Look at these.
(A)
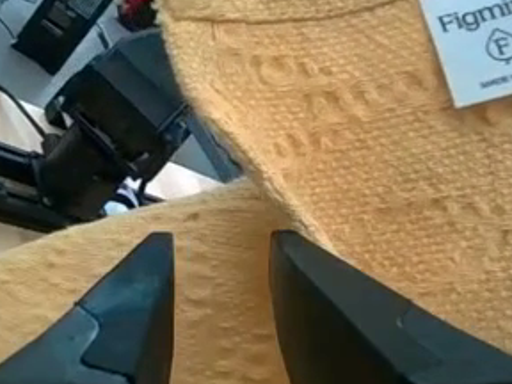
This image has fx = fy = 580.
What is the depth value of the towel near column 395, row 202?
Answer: 13.5 cm
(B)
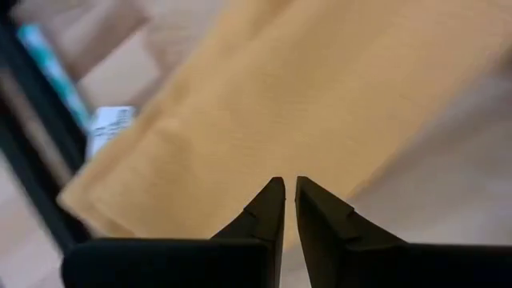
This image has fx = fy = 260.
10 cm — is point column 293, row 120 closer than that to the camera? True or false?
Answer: false
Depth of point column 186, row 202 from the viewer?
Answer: 21.8 cm
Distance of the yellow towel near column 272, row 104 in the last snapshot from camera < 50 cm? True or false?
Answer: true
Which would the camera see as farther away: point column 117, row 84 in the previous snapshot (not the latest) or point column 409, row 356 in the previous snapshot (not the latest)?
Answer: point column 117, row 84 in the previous snapshot (not the latest)
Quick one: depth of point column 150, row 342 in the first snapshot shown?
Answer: 7.1 cm
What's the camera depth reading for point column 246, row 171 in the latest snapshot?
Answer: 21.0 cm
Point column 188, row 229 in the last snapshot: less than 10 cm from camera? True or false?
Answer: false
